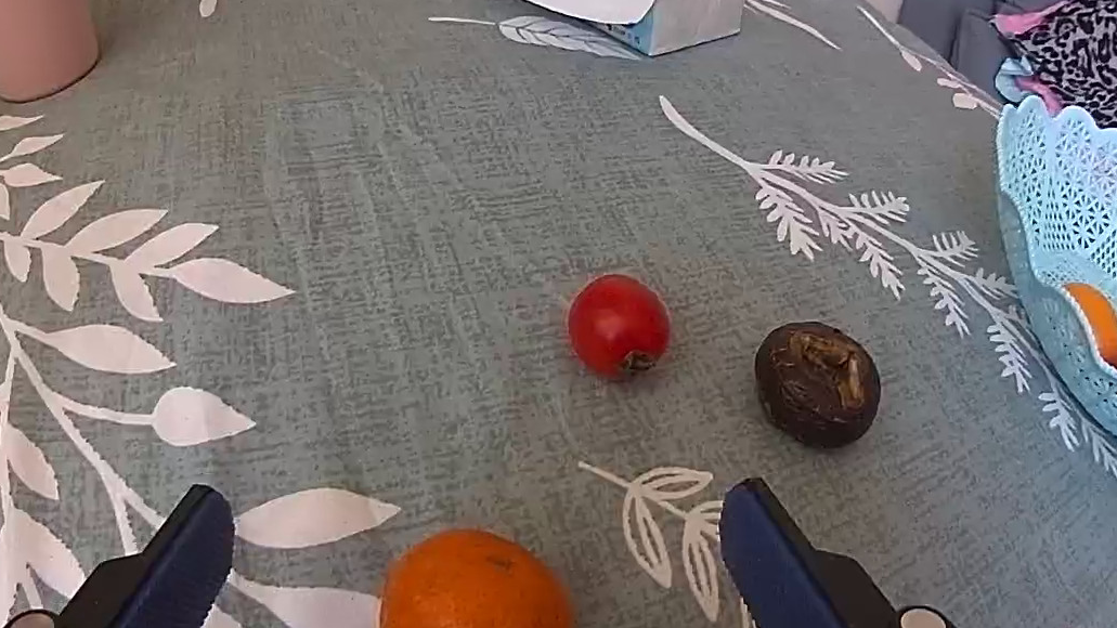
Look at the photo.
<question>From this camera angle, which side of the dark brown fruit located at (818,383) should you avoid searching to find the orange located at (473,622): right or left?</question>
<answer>Right.</answer>
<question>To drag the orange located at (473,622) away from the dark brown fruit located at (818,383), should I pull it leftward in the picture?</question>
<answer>Yes.</answer>
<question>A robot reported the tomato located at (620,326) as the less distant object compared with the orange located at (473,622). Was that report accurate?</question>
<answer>No.</answer>
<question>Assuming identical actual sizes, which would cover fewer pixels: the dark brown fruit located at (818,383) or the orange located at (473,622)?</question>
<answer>The dark brown fruit.</answer>
